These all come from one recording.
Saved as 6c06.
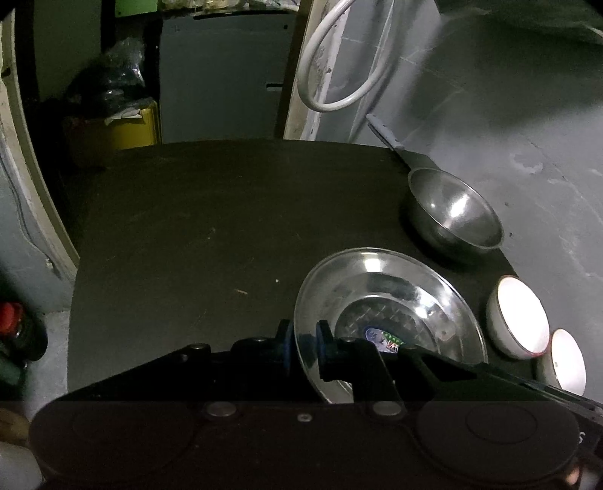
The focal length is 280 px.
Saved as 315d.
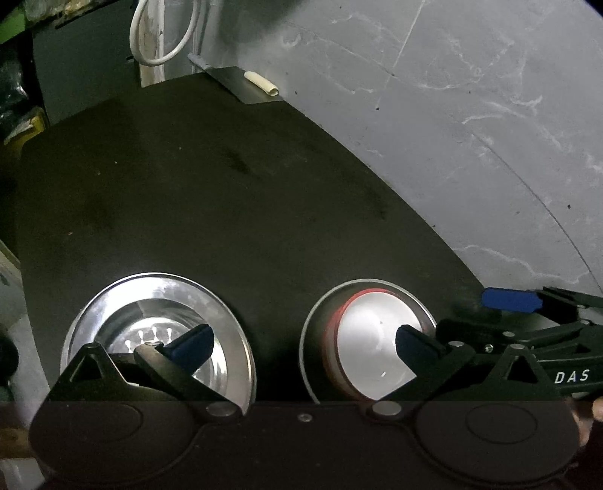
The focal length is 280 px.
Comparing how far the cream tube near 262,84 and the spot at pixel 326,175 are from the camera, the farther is the cream tube near 262,84.
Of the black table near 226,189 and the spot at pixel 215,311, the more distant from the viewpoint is the black table near 226,189.
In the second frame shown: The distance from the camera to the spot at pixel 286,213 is 296mm.
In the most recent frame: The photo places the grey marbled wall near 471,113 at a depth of 246mm.
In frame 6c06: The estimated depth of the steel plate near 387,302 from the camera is 195mm.
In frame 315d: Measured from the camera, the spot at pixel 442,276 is 310mm away.
